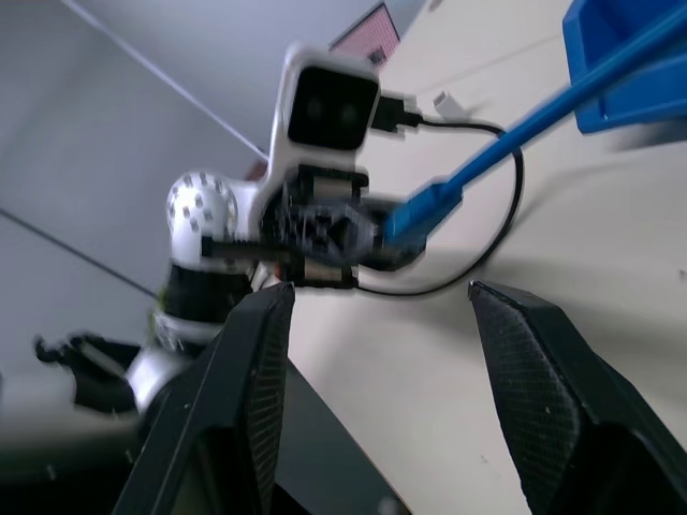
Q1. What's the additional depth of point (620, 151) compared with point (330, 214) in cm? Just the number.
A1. 7.1

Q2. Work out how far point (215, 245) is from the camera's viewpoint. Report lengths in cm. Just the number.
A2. 19.7

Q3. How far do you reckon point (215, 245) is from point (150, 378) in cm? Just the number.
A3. 15.7

